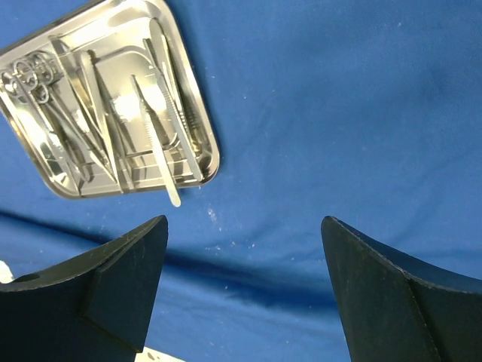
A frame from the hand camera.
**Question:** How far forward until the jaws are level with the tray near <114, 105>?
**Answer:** 5.9 inches

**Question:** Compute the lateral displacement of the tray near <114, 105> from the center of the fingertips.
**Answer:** left 4.8 inches

